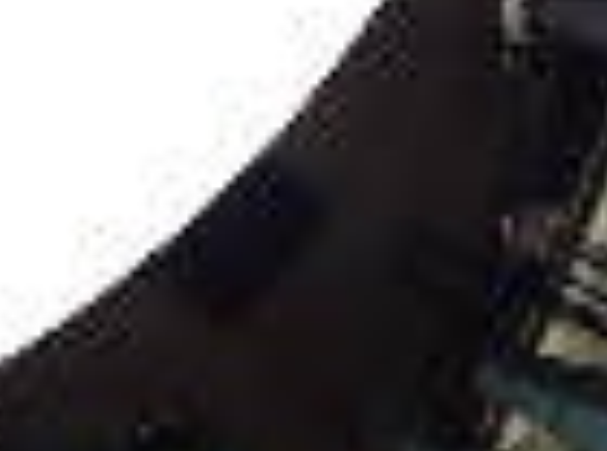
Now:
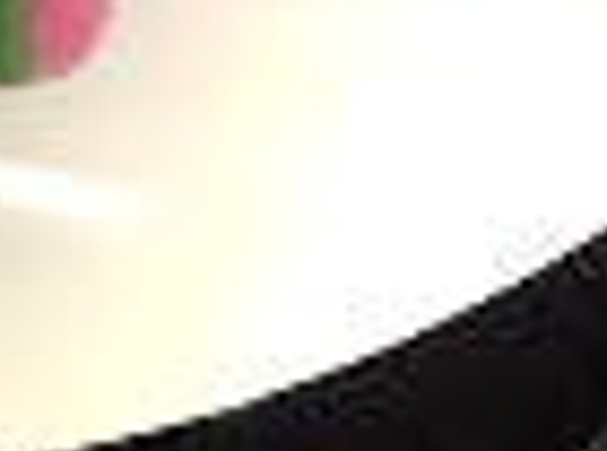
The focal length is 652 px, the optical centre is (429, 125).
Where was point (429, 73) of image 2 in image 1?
[50, 139]
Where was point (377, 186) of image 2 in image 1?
[47, 204]
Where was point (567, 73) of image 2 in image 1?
[138, 115]
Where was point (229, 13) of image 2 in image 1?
out of view
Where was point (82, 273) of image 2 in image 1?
out of view
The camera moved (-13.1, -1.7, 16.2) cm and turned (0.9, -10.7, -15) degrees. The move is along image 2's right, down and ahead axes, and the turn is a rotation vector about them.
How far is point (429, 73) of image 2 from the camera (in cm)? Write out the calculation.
In image 1: (50, 139)
Lens distortion: too large to triangulate
Depth by eye ≈ 17.6 cm
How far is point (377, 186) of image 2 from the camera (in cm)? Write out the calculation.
In image 1: (47, 204)
Lens distortion: too large to triangulate
Depth by eye ≈ 18.4 cm
